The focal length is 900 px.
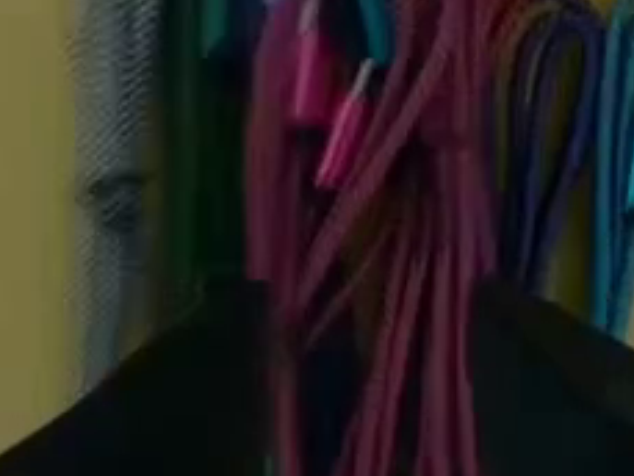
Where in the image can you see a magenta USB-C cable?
(386, 186)

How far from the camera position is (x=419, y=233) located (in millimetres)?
178

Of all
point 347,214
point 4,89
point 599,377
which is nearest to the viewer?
point 599,377

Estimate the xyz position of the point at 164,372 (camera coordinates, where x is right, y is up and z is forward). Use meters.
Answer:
(-0.013, -0.011, 0.077)

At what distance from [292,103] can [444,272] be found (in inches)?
1.75

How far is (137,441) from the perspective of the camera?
65 mm

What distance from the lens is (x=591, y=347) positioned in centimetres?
8.5

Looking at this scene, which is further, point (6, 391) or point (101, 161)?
point (6, 391)

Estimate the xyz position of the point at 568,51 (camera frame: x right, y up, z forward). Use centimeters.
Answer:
(5.3, 4.0, 18.8)

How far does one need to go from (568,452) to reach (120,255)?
12.4 cm

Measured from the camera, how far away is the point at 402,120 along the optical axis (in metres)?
0.172

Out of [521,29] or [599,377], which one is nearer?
[599,377]

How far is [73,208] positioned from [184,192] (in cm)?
3.2

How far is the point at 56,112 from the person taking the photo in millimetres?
197

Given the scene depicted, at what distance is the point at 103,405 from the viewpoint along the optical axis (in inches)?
2.83

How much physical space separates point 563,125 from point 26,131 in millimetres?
118

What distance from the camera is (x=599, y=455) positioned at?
73mm

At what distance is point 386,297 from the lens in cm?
17.9
